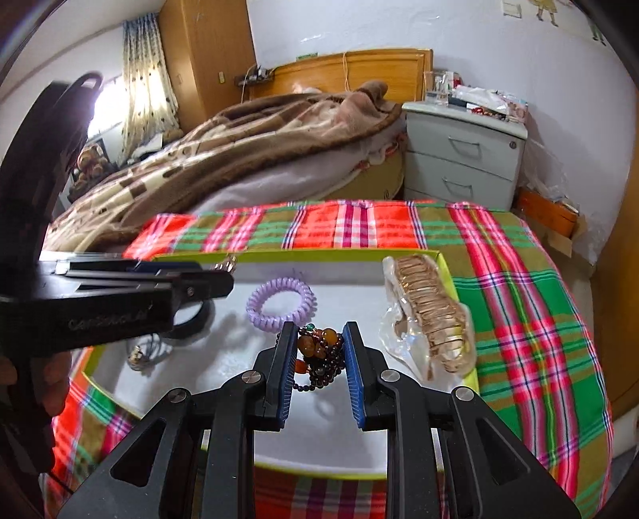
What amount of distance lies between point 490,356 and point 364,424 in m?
0.131

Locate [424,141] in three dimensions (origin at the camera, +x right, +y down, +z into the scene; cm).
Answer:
(33.6, -39.6, 64.6)

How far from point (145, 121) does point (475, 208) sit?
8.656 feet

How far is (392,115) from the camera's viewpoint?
64.5cm

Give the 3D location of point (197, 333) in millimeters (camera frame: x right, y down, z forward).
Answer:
(-99, 53, 179)

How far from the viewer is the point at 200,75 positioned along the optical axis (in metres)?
1.247

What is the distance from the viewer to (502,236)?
0.218m

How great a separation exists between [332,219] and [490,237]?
0.591 feet

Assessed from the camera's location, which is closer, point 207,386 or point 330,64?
point 207,386

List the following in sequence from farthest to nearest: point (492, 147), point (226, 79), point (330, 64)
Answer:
point (226, 79) > point (330, 64) > point (492, 147)

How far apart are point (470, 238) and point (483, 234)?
0.069 feet

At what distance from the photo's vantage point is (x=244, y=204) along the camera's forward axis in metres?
0.477

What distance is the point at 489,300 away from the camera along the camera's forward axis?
16.9 cm

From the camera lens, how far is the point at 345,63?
96.7cm

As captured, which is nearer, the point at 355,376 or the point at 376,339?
the point at 355,376

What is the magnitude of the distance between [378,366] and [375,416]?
0.076 ft

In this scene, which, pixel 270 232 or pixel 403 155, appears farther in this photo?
pixel 403 155

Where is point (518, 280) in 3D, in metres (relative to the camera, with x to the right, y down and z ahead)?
(0.188, 0.011, 0.173)

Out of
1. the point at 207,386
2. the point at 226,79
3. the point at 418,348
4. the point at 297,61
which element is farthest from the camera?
the point at 226,79

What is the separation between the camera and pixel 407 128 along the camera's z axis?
0.659 meters

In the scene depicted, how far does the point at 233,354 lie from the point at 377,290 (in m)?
0.121

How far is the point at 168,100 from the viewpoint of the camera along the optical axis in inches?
63.81

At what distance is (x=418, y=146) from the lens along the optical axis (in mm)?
672
